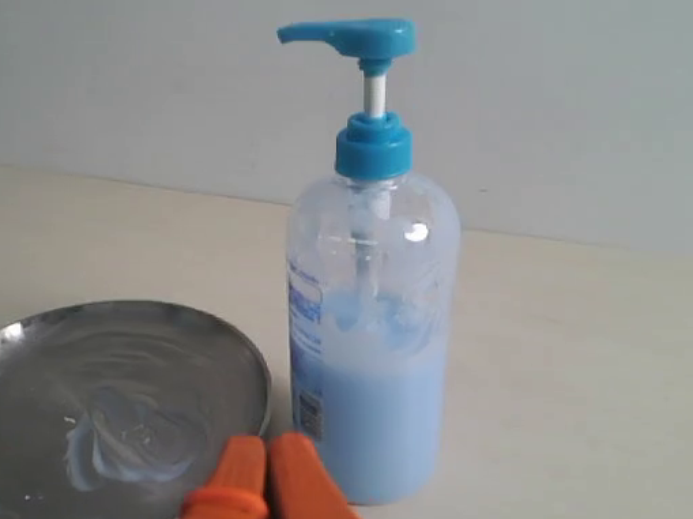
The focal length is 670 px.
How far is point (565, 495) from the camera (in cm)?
39.3
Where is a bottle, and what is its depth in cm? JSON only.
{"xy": [372, 339], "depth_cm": 33.0}
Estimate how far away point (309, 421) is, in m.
0.38
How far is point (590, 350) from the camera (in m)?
0.51
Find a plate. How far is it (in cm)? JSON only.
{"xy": [71, 422], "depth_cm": 47.0}
